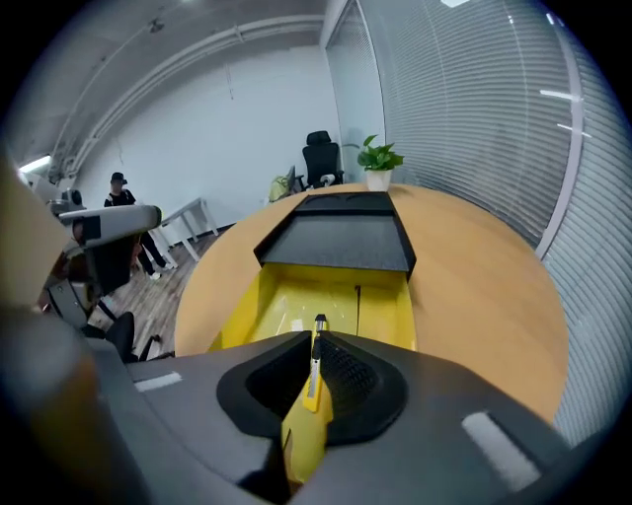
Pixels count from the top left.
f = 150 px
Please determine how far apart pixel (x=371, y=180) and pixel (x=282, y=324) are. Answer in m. 0.585
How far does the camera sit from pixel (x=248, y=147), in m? 1.816
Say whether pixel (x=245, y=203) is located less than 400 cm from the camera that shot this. yes
